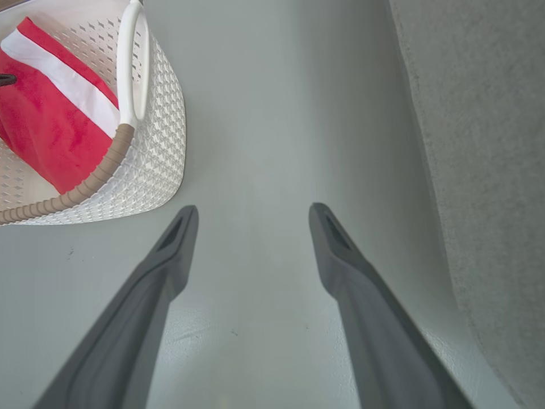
- more distant of the spot at (227, 112) / the spot at (490, 376): the spot at (227, 112)
- camera depth of the spot at (489, 284): 15.4 centimetres
- the spot at (155, 56)/the spot at (398, 86) farther from lens: the spot at (398, 86)
- the spot at (350, 203) distance from viewpoint: 31.7 centimetres
